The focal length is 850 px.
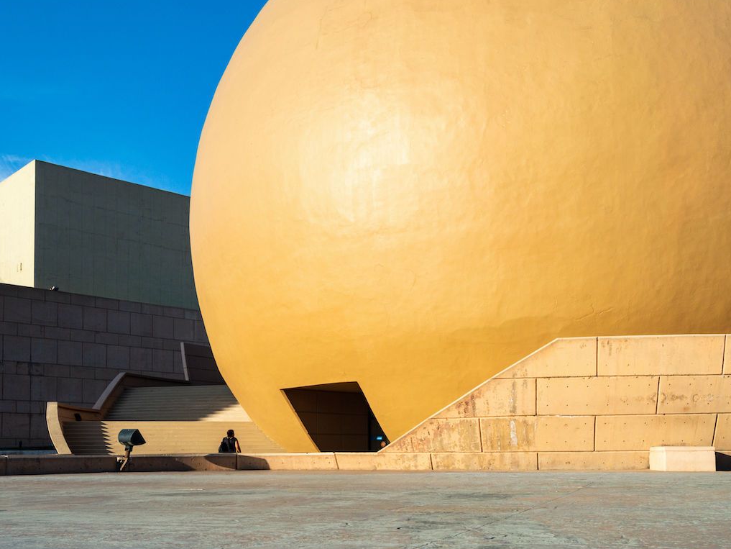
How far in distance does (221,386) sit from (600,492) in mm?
19249

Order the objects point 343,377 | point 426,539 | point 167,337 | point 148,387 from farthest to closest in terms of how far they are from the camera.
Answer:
1. point 167,337
2. point 148,387
3. point 343,377
4. point 426,539

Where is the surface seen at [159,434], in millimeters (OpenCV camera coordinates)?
(-4933, 3847, 20440)

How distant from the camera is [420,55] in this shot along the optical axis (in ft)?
46.9

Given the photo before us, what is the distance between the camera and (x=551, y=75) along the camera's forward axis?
44.4 ft

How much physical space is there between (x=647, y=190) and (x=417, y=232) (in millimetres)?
3649

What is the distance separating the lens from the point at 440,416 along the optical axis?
1245 cm

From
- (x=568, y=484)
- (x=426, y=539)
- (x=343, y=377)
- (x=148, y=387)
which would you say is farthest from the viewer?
(x=148, y=387)

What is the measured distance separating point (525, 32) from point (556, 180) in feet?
8.42

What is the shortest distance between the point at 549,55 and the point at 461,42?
147 centimetres

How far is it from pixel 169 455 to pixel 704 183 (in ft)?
32.1

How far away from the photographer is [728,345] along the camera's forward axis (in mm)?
11647

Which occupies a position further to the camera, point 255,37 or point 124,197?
point 124,197

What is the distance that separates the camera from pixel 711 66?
44.8 feet

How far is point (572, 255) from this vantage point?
13.2 m

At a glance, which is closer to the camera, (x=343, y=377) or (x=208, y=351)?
(x=343, y=377)

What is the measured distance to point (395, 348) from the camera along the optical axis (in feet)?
47.0

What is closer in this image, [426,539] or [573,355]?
[426,539]

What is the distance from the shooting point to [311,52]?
15.6 meters

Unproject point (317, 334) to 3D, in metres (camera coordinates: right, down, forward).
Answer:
(-0.86, 1.07, 15.13)

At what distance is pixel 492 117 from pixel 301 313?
189 inches

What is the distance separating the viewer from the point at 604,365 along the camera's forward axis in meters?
11.9

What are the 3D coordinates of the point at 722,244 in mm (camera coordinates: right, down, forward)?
(5635, -477, 13375)
